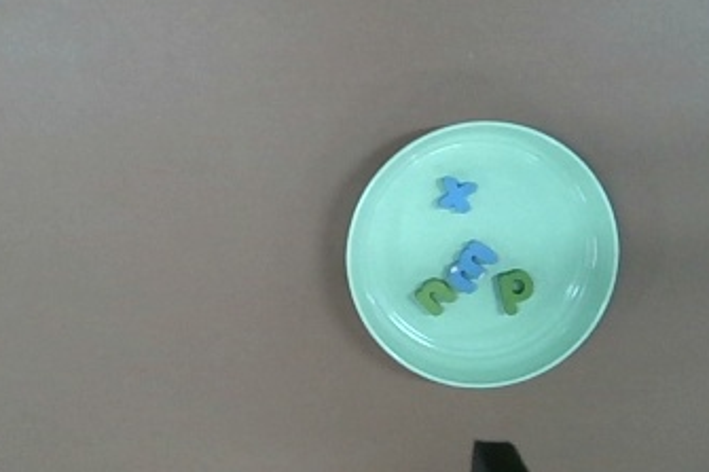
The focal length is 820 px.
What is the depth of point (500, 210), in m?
0.620
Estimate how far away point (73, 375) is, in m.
0.648
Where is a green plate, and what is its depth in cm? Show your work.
Position in the image: (553, 208)
Opposite edges: (346, 255), (619, 255)
Apparent span = 619 − 346 = 273 px
Actual span ≈ 20.0 cm
Depth = focal length × actual span ÷ apparent span = 820 × 20.0 ÷ 273 = 60.1 cm
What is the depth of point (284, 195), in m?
0.628
